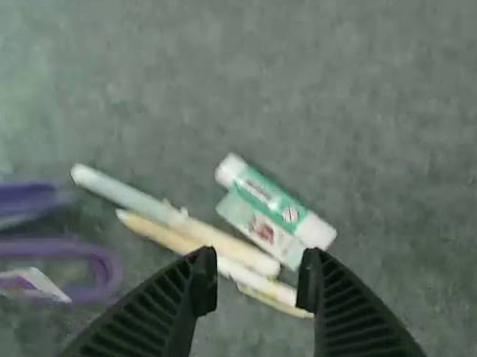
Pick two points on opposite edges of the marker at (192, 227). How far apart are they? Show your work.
Physical size ≈ 14.3 cm
Edges: (72, 168), (279, 270)
Size in pixels = √((279 - 72)² + (270 - 168)²) = 231 px
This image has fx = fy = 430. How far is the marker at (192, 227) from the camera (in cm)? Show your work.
Distance = focal length × physical size / size in pixels = 430 × 14.3 / 231 = 26.6 cm
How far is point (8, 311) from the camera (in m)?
0.252
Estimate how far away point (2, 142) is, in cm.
28.3
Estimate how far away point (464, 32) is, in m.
0.326
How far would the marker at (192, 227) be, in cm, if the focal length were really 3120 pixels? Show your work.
Distance = focal length × physical size / size in pixels = 3120 × 14.3 / 231 = 193.1 cm
